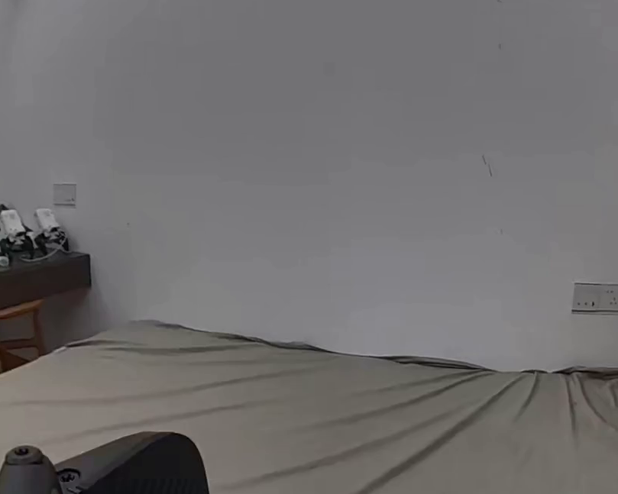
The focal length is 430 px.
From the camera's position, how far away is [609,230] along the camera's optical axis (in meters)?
1.101

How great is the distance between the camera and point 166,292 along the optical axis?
1.703 m

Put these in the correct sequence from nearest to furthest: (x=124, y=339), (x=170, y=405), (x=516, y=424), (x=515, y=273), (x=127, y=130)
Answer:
1. (x=516, y=424)
2. (x=170, y=405)
3. (x=515, y=273)
4. (x=124, y=339)
5. (x=127, y=130)

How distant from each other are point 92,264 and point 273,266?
92.2 cm

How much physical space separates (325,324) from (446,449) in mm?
688

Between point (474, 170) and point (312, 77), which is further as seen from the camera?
point (312, 77)

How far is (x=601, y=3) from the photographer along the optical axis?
40.25 inches

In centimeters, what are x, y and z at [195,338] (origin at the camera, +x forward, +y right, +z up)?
(156.5, -42.6, -32.6)

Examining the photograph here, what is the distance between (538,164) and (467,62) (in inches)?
15.65

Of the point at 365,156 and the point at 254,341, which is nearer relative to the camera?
the point at 365,156

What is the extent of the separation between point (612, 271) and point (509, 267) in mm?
339

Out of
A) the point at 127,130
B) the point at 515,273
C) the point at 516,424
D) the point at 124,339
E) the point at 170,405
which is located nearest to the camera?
the point at 516,424

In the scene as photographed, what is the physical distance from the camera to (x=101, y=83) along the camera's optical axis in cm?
174.9

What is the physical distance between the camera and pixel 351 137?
1369 mm

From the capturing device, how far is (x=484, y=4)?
116.8 cm

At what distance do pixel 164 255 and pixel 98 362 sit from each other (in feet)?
1.692

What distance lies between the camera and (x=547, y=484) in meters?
0.670

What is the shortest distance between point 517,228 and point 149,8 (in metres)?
1.698

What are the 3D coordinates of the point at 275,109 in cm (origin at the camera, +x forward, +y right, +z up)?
(145.6, -13.0, 46.2)

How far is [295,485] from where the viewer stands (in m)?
0.760

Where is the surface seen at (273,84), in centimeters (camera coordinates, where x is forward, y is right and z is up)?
(145.1, -14.5, 55.1)

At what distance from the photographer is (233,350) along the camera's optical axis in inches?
57.35

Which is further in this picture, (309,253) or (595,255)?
(309,253)
